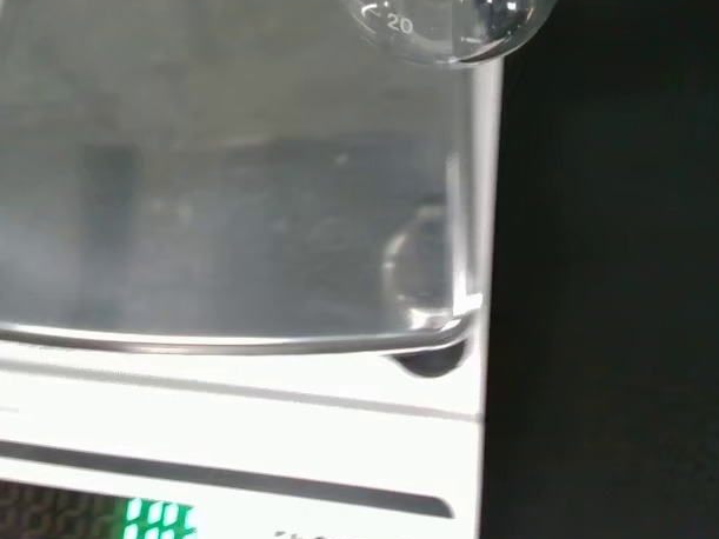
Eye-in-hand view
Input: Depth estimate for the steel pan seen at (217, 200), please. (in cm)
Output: 23.7
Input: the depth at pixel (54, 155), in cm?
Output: 25.0
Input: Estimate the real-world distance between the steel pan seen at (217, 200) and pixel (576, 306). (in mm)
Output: 134
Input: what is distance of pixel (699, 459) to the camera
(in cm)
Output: 24.2
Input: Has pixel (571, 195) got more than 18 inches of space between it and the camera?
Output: No.
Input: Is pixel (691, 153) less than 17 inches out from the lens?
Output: Yes.
